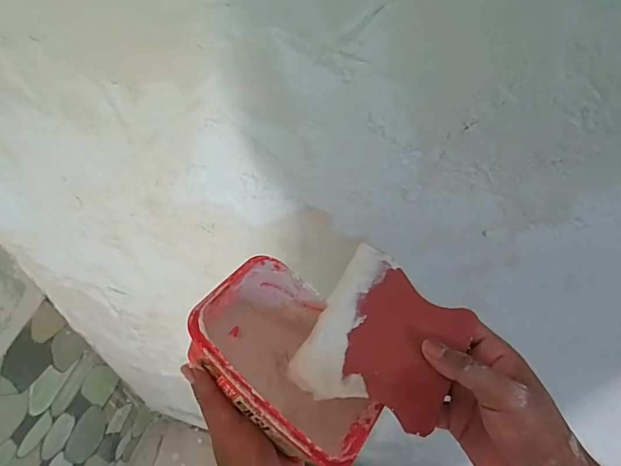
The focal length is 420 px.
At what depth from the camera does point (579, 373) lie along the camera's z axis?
0.591 metres

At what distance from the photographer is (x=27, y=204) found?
637mm

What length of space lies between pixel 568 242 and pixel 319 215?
242mm

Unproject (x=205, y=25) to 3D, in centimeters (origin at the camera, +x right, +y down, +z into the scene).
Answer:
(-8.0, -15.7, 32.0)

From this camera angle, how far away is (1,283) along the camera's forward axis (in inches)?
32.03

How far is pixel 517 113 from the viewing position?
30.6 cm

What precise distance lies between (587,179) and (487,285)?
0.562ft

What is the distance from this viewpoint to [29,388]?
976 mm

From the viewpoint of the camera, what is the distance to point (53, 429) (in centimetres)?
110.5

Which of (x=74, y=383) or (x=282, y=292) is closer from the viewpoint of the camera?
(x=282, y=292)

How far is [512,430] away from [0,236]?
2.835 feet

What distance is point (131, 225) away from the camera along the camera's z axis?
59.3cm

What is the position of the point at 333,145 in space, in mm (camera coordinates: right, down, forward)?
(20, -79, 378)

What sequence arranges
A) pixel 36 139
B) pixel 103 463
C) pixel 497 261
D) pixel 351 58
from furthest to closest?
pixel 103 463, pixel 36 139, pixel 497 261, pixel 351 58

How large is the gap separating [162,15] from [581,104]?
312mm

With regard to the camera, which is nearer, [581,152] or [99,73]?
[581,152]

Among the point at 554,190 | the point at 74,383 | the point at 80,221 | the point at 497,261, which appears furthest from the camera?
the point at 74,383

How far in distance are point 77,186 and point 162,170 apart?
16.1 cm

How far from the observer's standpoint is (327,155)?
0.388m

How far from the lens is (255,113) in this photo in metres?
0.374

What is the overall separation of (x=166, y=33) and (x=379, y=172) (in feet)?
0.699

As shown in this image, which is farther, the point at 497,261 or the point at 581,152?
the point at 497,261

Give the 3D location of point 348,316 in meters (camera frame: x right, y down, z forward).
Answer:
(0.031, 0.067, 0.337)
